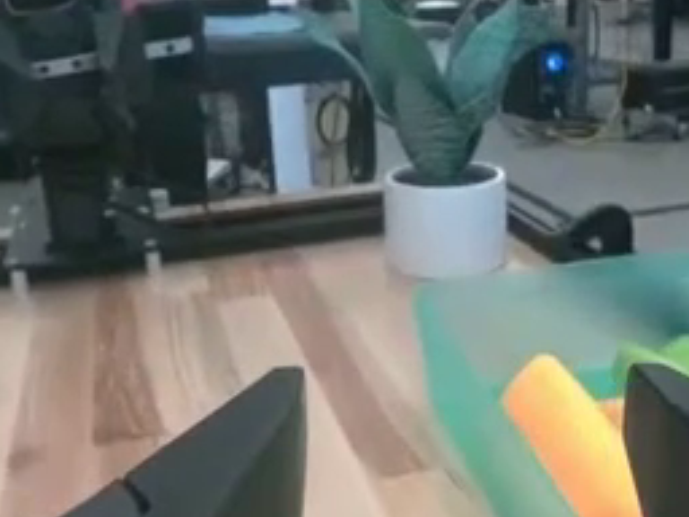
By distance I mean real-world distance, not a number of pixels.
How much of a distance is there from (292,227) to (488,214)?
19.1 centimetres

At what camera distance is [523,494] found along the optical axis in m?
0.34

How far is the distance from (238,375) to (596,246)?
1.014 feet

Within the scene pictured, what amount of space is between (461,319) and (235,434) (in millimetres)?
415

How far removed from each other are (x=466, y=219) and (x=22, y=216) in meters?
0.41

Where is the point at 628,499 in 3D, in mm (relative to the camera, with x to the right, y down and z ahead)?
(105, 89, 321)

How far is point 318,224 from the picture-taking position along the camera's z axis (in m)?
0.79

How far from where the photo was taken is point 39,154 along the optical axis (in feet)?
2.31

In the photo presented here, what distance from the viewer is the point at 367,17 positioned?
610 mm

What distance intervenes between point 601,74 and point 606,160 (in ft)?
2.61

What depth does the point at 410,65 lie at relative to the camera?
0.62 meters

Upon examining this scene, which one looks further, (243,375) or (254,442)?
(243,375)

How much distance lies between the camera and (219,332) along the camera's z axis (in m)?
0.61

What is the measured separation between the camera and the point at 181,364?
0.57 m

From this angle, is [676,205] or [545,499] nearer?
[545,499]

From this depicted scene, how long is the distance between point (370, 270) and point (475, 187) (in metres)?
0.11

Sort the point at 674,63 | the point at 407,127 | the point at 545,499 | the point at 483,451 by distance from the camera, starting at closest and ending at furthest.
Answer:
the point at 545,499 → the point at 483,451 → the point at 407,127 → the point at 674,63

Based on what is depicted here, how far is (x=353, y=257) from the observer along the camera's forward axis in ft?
2.45

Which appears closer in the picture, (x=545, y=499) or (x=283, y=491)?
(x=283, y=491)

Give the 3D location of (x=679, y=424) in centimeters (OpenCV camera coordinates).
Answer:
(3.5, 1.7, 9.0)

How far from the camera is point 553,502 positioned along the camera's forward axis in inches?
12.22

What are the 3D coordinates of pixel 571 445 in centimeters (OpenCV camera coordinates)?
(9.5, 7.8, 36.2)

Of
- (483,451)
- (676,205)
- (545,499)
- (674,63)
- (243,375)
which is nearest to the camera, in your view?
(545,499)
